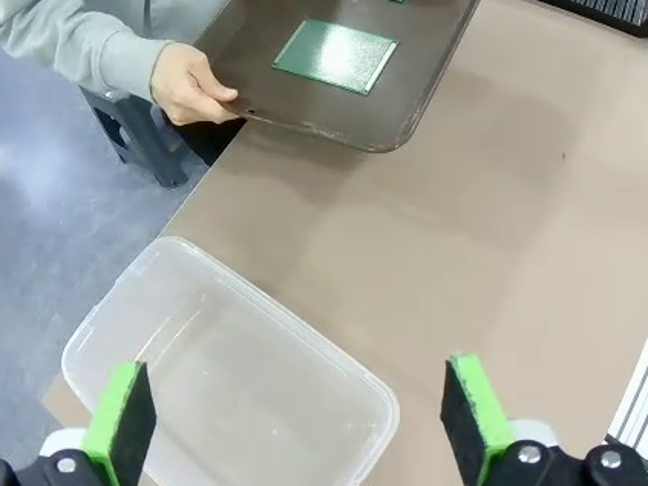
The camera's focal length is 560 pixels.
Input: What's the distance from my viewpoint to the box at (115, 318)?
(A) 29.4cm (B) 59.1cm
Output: B
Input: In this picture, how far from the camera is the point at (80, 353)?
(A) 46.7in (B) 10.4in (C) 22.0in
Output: C
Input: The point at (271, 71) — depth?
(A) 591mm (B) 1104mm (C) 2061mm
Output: A
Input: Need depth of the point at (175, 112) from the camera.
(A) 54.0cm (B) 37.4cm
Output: A
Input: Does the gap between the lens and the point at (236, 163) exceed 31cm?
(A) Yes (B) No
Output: A
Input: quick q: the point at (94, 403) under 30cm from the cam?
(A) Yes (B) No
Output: B
